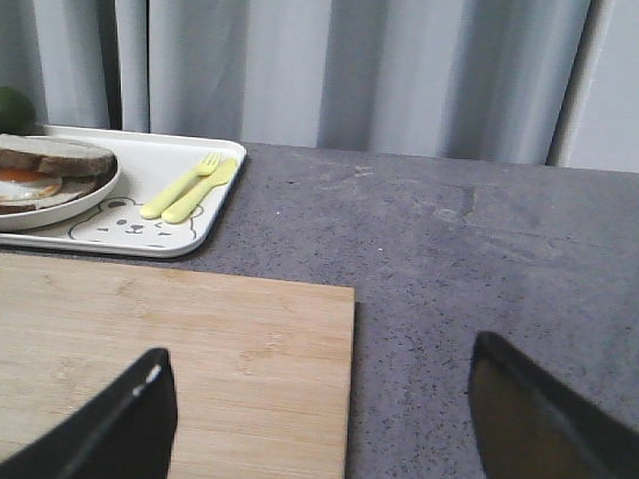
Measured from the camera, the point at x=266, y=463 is 30.8 cm away.
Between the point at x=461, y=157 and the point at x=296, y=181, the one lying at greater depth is the point at x=461, y=157.
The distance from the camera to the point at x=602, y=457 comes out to 7.2 cm.
